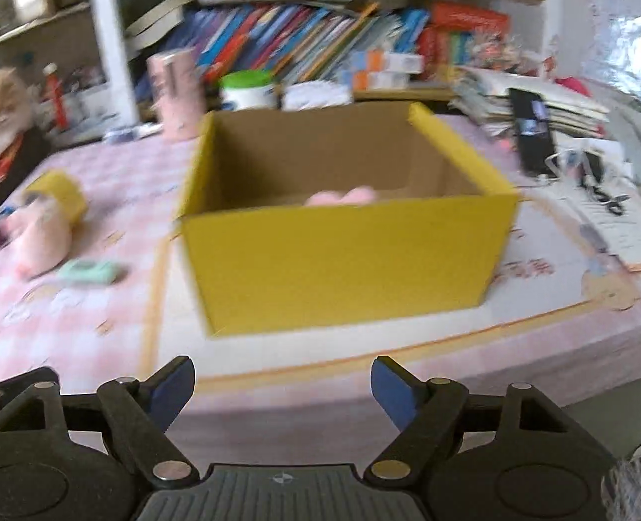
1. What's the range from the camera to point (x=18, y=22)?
about 0.493 metres
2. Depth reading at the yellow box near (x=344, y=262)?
about 0.248 metres
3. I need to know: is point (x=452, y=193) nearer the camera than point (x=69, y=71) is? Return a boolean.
true
